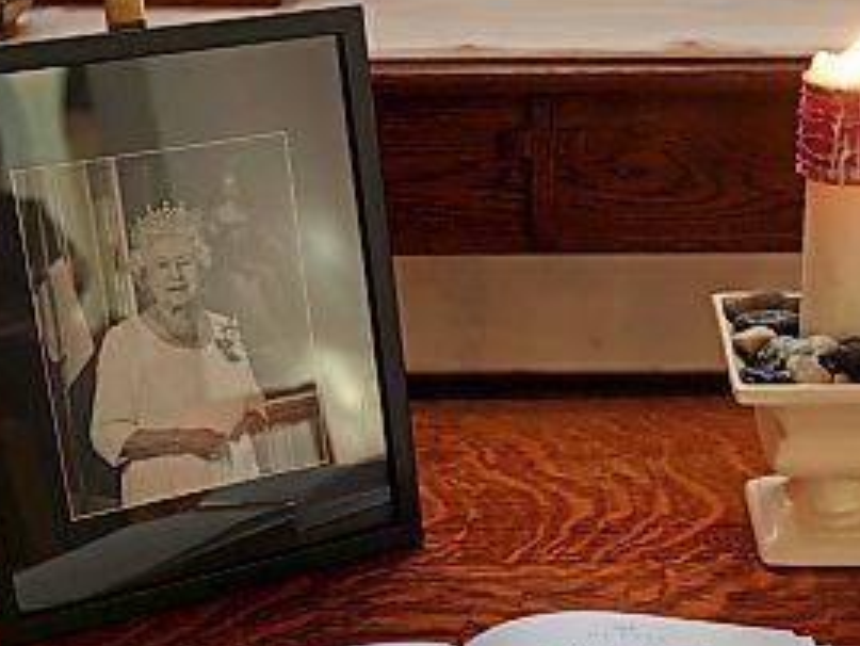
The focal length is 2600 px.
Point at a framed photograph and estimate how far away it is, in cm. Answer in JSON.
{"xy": [158, 311], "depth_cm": 181.2}
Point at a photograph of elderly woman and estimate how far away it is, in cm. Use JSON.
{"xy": [177, 321], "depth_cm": 181.8}
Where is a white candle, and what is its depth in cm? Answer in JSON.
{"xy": [852, 187], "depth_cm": 184.6}
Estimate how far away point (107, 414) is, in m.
1.81
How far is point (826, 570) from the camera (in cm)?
191.8
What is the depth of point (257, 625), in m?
1.86
